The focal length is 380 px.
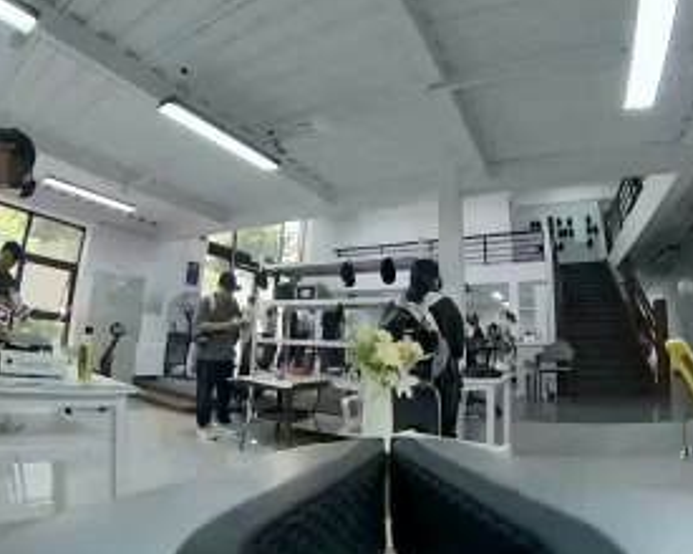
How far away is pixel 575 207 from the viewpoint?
4.72 metres

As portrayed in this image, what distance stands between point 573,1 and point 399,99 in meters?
1.47

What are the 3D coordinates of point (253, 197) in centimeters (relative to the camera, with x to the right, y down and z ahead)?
(-122.2, -102.4, 485.7)

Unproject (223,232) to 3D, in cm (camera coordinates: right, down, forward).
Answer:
(-173.9, -60.8, 525.6)

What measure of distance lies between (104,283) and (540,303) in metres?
5.83

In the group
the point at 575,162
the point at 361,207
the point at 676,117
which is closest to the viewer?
the point at 676,117

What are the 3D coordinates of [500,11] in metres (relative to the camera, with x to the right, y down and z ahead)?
(0.904, -1.622, 1.883)

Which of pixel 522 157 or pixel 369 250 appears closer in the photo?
pixel 522 157

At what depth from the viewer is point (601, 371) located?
14.392 feet

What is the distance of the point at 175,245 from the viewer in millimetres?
5410

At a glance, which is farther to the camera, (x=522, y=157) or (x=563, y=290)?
(x=563, y=290)

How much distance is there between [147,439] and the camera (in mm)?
3300

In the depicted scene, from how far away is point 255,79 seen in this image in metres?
2.69

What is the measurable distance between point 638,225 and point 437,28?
12.668ft

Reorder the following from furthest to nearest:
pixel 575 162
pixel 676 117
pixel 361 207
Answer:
pixel 361 207 → pixel 575 162 → pixel 676 117

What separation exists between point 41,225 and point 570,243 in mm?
7113

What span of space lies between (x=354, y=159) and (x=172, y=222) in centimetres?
289.7

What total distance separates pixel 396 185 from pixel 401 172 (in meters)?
0.22

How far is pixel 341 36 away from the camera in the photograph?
222.8 cm

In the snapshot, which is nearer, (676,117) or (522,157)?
(676,117)

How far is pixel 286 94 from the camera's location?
2.88 meters

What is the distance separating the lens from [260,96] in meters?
2.93

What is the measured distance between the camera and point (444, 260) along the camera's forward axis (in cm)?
390.9
